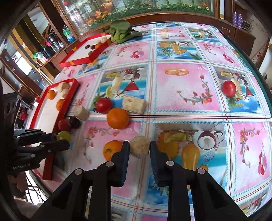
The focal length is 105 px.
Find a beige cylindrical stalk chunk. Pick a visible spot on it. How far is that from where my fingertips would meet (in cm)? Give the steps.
Where the fingertips would meet: pixel (139, 145), depth ≈ 12.9 cm
Beige cylindrical stalk chunk: pixel (139, 147), depth ≈ 11.2 cm
Ahead = object depth - fingertip depth = 11.2 - 12.9 = -1.7 cm
Right of the fingertips ≈ 0.0 cm
Down from the fingertips ≈ -0.3 cm
Straight-line distance = √(ahead² + right² + down²) = √((-1.7)² + 0.0² + (-0.3)²) = 1.7 cm
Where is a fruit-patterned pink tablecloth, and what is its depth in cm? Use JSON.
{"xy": [180, 92], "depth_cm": 18.2}
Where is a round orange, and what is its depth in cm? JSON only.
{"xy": [111, 149], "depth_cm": 13.4}
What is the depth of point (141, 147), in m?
0.11
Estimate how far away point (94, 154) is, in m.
0.17
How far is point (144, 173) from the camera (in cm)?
13.8
